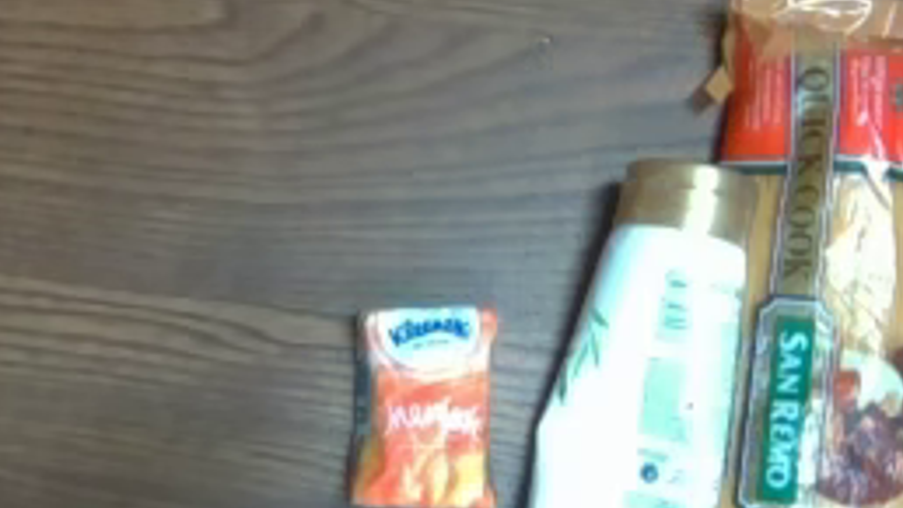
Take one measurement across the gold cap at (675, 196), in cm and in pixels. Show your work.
True size: about 4.5 cm
Opposite edges: (625, 187), (752, 210)
Apparent size = sqrt((752 - 625)^2 + (210 - 187)^2) = 129 px
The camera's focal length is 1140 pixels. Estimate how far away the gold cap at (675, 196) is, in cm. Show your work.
Distance = focal length * true size / apparent size = 1140 * 4.5 / 129 = 39.8 cm
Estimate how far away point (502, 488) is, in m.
0.432
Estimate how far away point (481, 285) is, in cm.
44.2
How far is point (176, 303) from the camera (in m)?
0.447
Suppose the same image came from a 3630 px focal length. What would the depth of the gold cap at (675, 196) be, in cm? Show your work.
Distance = focal length * true size / apparent size = 3630 * 4.5 / 129 = 126.6 cm
